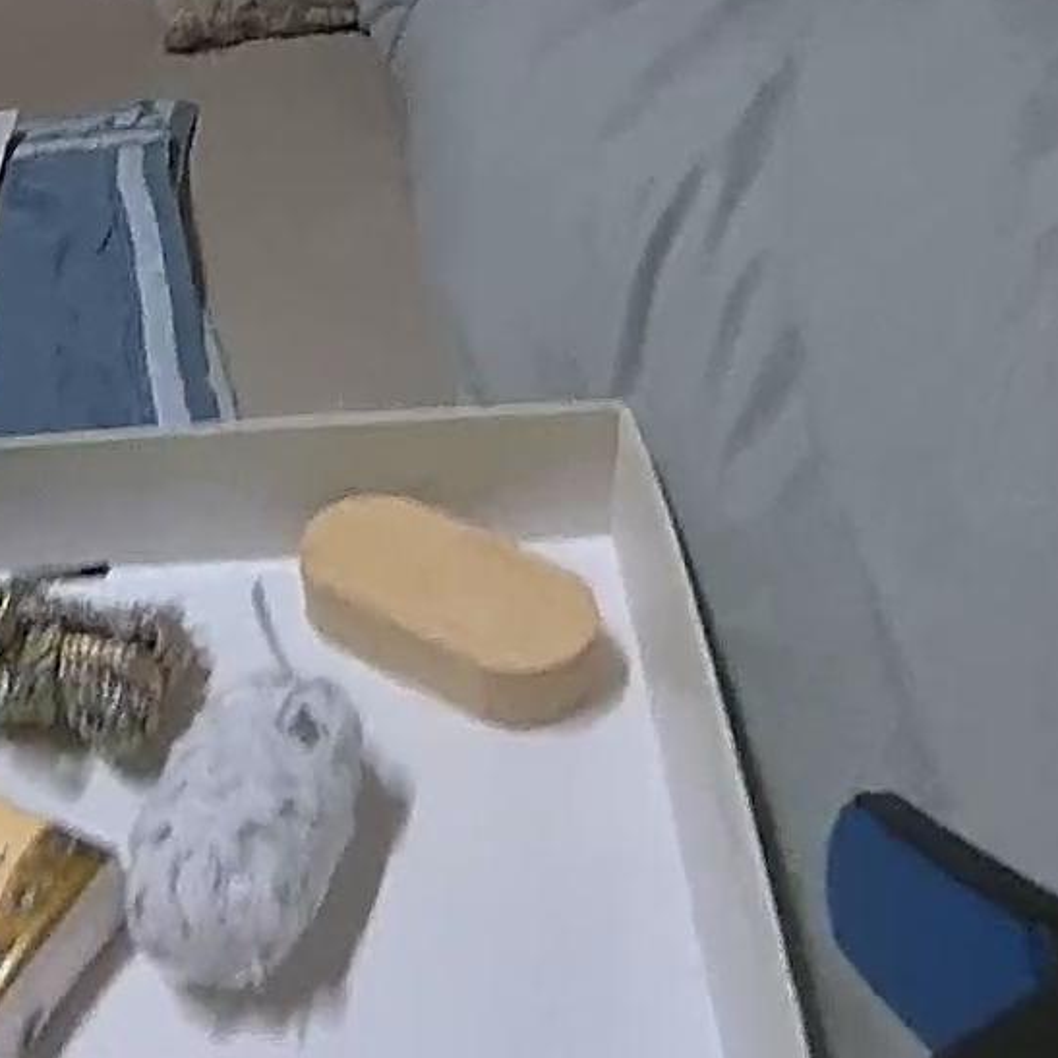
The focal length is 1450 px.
Operator: What length does the oval wooden block have?
Robot: 96mm.
Operator: Give me the direct distance from the oval wooden block at (424, 596) to the grey duvet at (995, 29).
Robot: 239mm.
Operator: For a 30mm opening, is the oval wooden block narrow enough? Answer yes or no.
Robot: No.
Operator: Work out how far the oval wooden block is from the camera's viewpoint.
Robot: 396mm.
Operator: Tell me how far into the scene the grey duvet sits, measured from the camera.
Robot: 391mm.
